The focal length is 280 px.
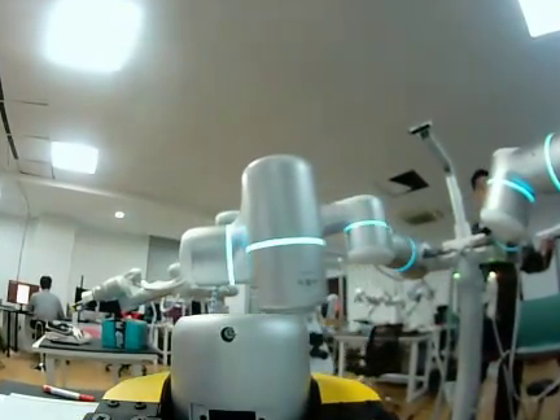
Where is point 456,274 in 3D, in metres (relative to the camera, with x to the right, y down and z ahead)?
(0.671, 0.203, 0.856)

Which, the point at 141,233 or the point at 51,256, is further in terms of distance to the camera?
the point at 141,233

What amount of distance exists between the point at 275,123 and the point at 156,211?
2645 mm

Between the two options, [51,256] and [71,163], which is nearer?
[71,163]

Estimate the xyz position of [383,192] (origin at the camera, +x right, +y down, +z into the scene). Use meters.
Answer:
(1.419, -0.279, 3.612)

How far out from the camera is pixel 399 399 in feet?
7.25

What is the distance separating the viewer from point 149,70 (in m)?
1.74

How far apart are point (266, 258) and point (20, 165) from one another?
4.00 meters

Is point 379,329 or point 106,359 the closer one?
point 106,359

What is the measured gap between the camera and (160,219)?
4362 mm

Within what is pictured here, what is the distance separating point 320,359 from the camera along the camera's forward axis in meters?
0.28

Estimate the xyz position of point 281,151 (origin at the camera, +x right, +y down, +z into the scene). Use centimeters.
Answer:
(2.9, -62.7, 287.0)

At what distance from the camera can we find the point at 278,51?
5.566ft

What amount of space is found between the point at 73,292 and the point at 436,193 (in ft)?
19.24

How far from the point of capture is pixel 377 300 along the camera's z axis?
11.812 ft

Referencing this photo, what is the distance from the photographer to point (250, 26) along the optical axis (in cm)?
149.1

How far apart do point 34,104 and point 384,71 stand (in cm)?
295.4

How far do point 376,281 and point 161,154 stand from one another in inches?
155.16

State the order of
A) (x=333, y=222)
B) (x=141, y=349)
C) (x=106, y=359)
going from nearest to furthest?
1. (x=333, y=222)
2. (x=106, y=359)
3. (x=141, y=349)

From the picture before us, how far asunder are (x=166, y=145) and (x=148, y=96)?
0.76 metres

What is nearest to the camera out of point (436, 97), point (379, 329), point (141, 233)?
point (436, 97)

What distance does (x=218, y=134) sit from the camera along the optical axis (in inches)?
101.40

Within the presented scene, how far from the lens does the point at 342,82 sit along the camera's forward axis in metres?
1.94
